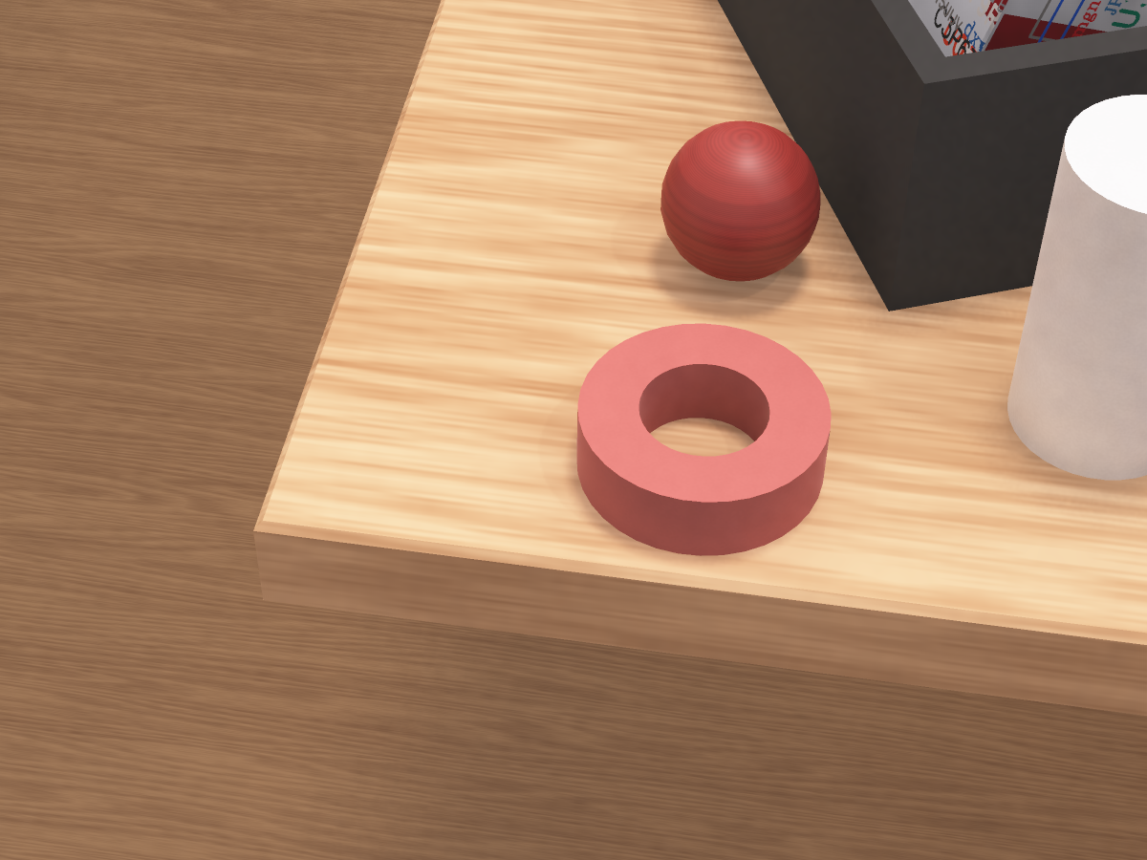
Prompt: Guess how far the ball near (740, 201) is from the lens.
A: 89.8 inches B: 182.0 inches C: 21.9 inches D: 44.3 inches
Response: C: 21.9 inches

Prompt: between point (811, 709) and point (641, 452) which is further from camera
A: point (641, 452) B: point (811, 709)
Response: B: point (811, 709)

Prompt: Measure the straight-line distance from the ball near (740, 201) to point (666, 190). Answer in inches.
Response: 0.9 inches

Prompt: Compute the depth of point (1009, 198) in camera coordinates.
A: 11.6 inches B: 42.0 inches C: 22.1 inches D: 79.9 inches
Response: C: 22.1 inches

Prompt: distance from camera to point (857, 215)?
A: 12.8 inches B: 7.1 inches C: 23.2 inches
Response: C: 23.2 inches

